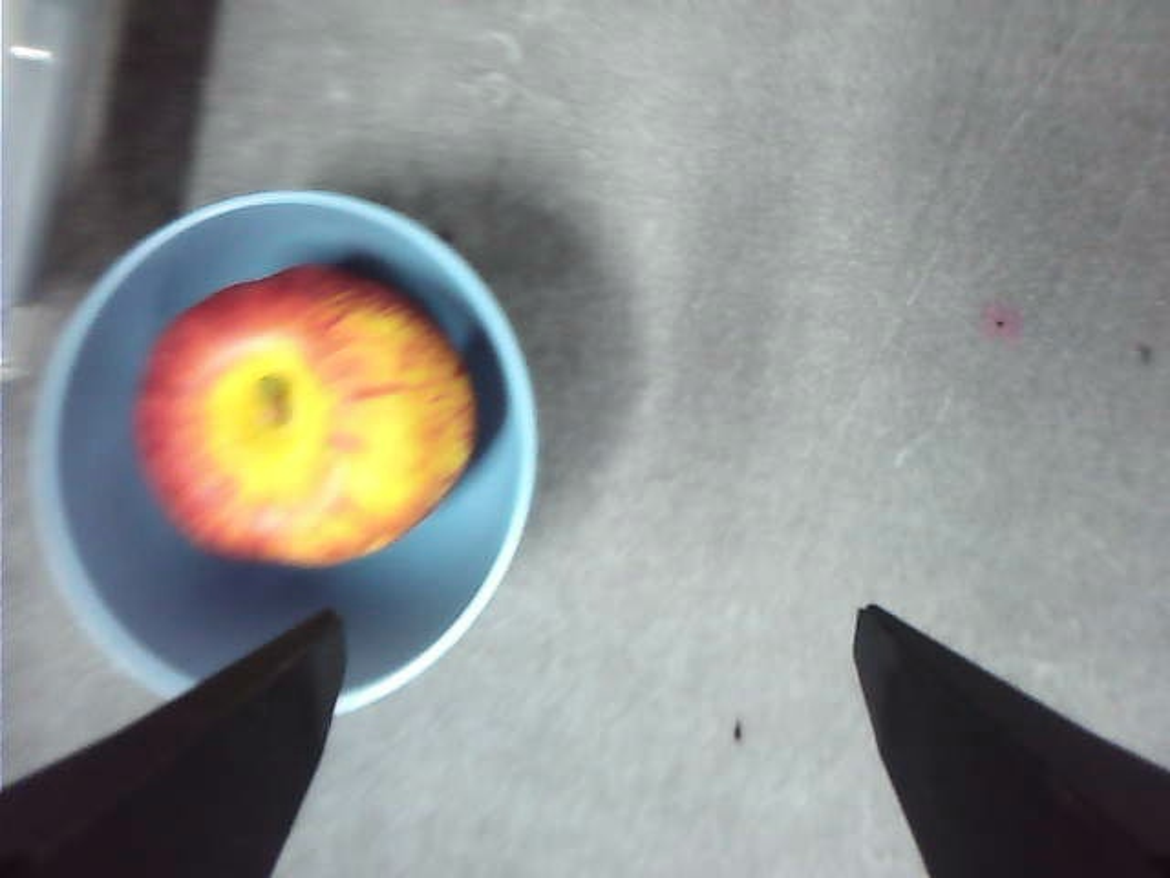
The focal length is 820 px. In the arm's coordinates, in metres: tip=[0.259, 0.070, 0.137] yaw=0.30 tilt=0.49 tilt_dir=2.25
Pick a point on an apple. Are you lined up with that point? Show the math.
Apple: at (306, 406)
Going straight down, the gripper lands at: (676, 574)
Gap right in the picture ≈ -0.076 m
Gap up in the picture ≈ 0.040 m
Picture right, in the arm's axes = (cos(yaw), sin(yaw)) = (cos(0.30), sin(0.30)) = (0.955, 0.296)
Picture up, in the arm's axes = (-sin(yaw), cos(yaw)) = (-0.296, 0.955)
Move = gap right × picture right + gap up × picture up = -0.076 × (0.955, 0.296) + 0.040 × (-0.296, 0.955) = (-0.084, 0.016) m
Goal = tip + move = (0.259, 0.070) + (-0.084, 0.016) = (0.175, 0.086) m
Length of the move = √((-0.084)² + 0.016²) = 0.086 m
Lined up (within 0.02 m)? 0.086 ≥ 0.02, so no
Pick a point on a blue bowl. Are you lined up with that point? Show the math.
Blue bowl: at (176, 611)
Going straight down, the gripper lands at: (676, 574)
Gap right in the picture ≈ -0.120 m
Gap up in the picture ≈ -0.008 m
Picture right, in the arm's axes = (cos(yaw), sin(yaw)) = (cos(0.30), sin(0.30)) = (0.955, 0.296)
Picture up, in the arm's axes = (-sin(yaw), cos(yaw)) = (-0.296, 0.955)
Move = gap right × picture right + gap up × picture up = -0.120 × (0.955, 0.296) + (-0.008) × (-0.296, 0.955) = (-0.112, -0.043) m
Goal = tip + move = (0.259, 0.070) + (-0.112, -0.043) = (0.147, 0.027) m
Length of the move = √((-0.112)² + (-0.043)²) = 0.120 m
Lined up (within 0.02 m)? 0.120 ≥ 0.02, so no
